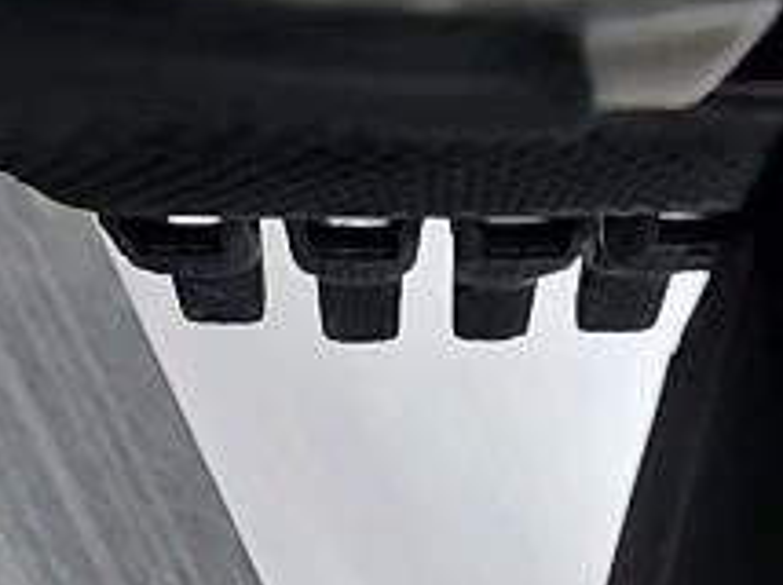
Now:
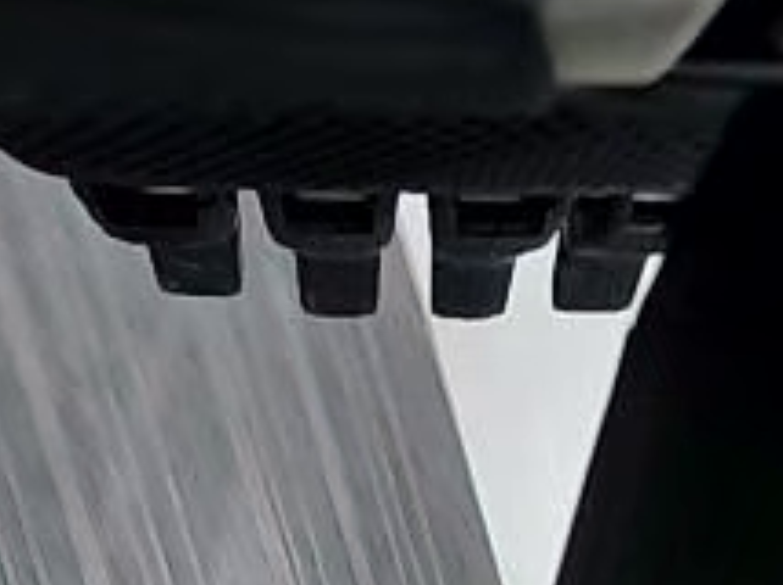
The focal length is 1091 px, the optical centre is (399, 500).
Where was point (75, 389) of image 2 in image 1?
out of view
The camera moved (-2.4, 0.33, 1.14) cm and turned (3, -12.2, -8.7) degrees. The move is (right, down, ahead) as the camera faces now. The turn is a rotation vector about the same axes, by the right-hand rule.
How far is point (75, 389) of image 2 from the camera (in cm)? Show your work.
Match in image 1: out of view, so can't triangulate
Estimated depth ~ 64.9 cm
